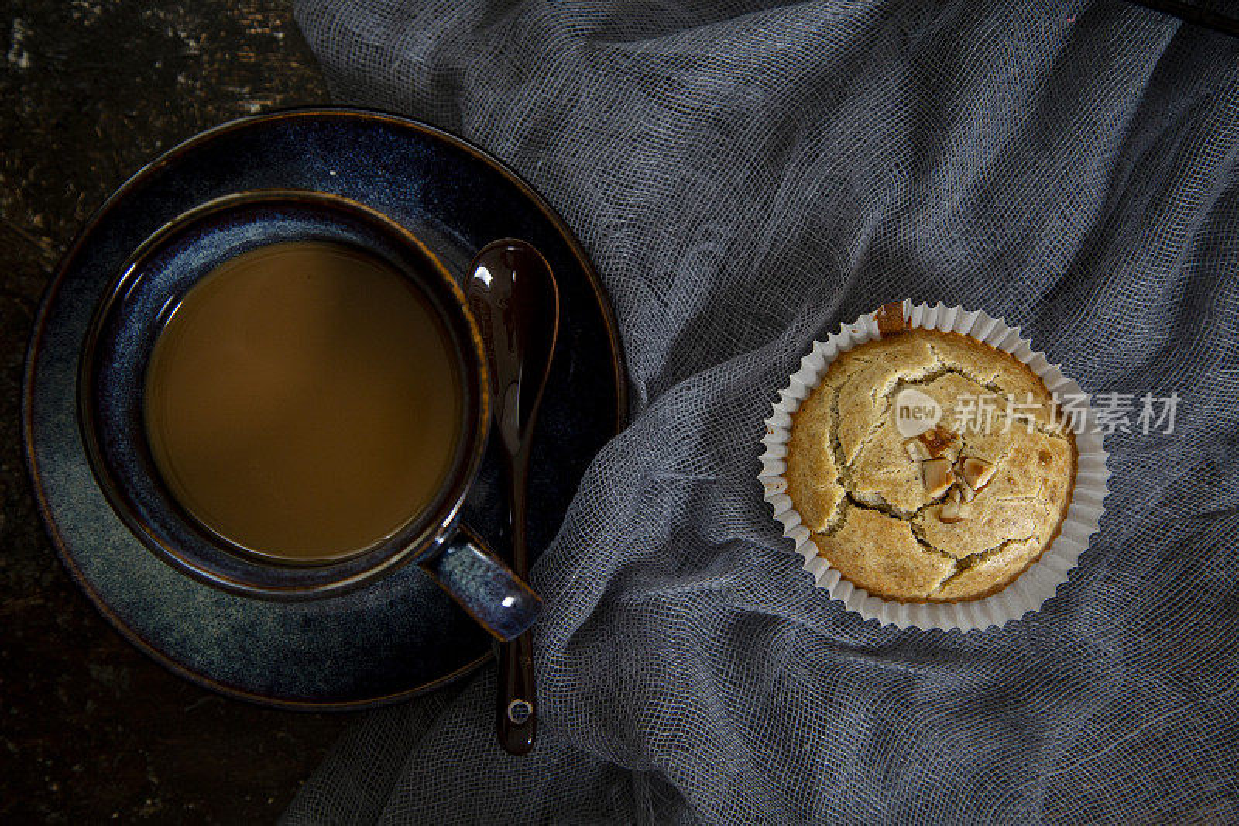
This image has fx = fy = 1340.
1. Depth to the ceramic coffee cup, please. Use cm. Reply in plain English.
Maybe 30.4 centimeters.
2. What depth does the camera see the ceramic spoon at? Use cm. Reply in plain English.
32.7 centimeters from the camera.
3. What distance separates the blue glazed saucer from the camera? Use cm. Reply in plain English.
Roughly 33.3 centimeters from the viewpoint.
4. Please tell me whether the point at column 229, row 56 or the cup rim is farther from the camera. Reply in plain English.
Probably the point at column 229, row 56.
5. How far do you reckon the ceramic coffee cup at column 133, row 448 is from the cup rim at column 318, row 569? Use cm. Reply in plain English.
That's roughly 5.1 centimeters.
